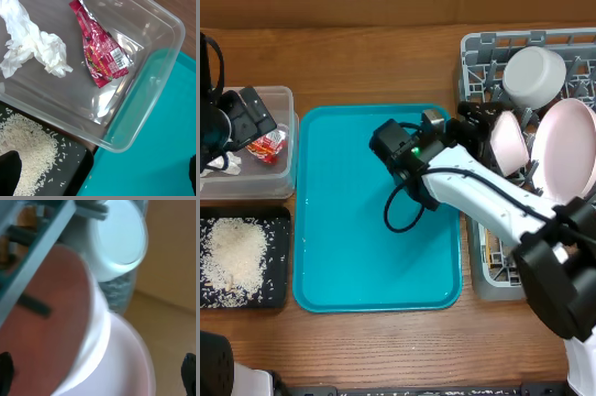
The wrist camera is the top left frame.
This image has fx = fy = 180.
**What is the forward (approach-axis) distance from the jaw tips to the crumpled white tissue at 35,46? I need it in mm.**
That'd be 182 mm.

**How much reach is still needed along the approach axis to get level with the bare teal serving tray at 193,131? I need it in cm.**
21.4 cm forward.

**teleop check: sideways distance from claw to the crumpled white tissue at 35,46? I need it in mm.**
From here, 99 mm to the left.

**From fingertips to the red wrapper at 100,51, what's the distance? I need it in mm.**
Estimated at 214 mm.

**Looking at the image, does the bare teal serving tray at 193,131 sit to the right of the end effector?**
yep

